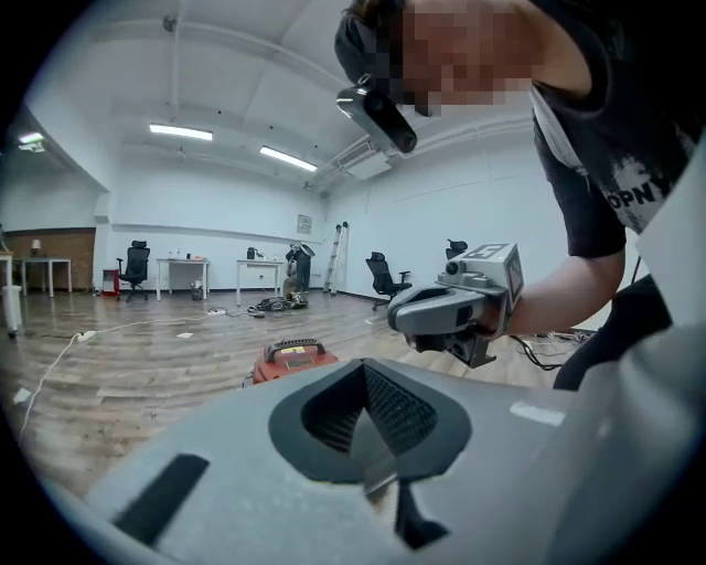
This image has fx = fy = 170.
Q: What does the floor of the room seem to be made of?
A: Wood or wood-look planks
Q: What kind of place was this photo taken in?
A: It is a large indoor room with white walls, desks and office chairs.
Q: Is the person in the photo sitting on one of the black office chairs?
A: No, the person is leaning over close to the camera and the black chairs are empty.
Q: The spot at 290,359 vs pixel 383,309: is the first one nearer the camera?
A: Yes
